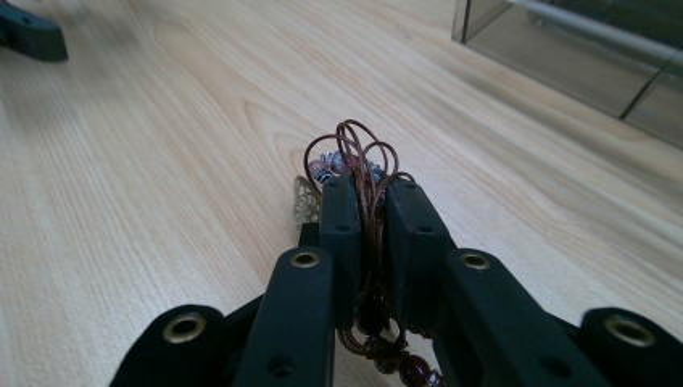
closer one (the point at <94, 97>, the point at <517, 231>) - The point at <517, 231>
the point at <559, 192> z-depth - 0.143 m
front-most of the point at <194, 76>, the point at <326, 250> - The point at <326, 250>
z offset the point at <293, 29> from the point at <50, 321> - 0.105 m
